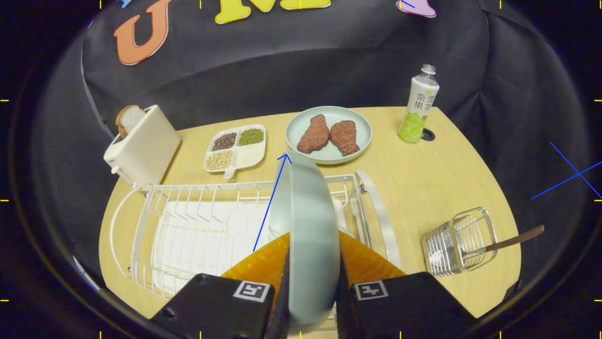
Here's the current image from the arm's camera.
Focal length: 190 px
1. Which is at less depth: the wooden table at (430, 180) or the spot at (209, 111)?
wooden table at (430, 180)
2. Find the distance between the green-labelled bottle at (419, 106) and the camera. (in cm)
30.6
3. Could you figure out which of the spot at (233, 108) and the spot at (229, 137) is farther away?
spot at (233, 108)
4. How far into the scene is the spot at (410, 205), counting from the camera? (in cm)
30.2
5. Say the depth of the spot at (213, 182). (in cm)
39.2
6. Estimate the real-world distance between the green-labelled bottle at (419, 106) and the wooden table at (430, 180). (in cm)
18.4
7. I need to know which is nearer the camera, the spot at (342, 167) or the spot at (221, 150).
spot at (342, 167)
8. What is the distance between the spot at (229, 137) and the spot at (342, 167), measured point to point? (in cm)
32.4
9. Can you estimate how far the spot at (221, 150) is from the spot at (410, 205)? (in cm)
45.4
